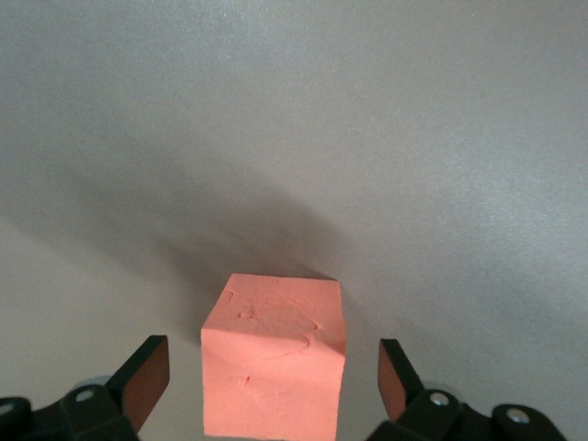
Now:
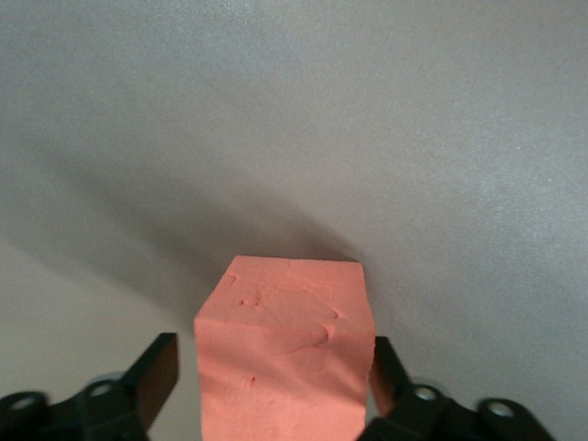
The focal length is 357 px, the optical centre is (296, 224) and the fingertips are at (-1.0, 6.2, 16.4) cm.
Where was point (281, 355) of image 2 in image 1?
[271, 360]
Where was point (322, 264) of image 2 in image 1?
[306, 281]
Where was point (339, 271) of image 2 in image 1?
[320, 288]
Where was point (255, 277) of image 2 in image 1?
[250, 292]
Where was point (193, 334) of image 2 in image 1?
[196, 339]
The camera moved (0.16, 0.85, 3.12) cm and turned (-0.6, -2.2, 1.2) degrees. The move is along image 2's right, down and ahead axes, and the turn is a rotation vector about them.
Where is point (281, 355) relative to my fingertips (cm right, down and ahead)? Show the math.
Same point in image 1: (271, 360)
Lens distortion: small
With the camera's turn undone = (271, 360) rotated by (0.6, 2.2, -1.2) degrees = (288, 356)
Disparity in x = 288 - 281 = 7 px, too small to triangulate
Depth by eye ~ 11.4 cm
Right of the camera = (x - centre x) * depth / focal length = (281 - 296) * 11.4 / 357 = -0.5 cm
Down from the camera = (y - centre y) * depth / focal length = (355 - 224) * 11.4 / 357 = 4.2 cm
From the fingertips = (right, down, depth) - fingertips = (-0.5, 4.2, 11.4) - (-1.0, 6.2, 16.4) = (0.5, -2.0, -5.0) cm
If I closed now, would that point be between the fingertips? no
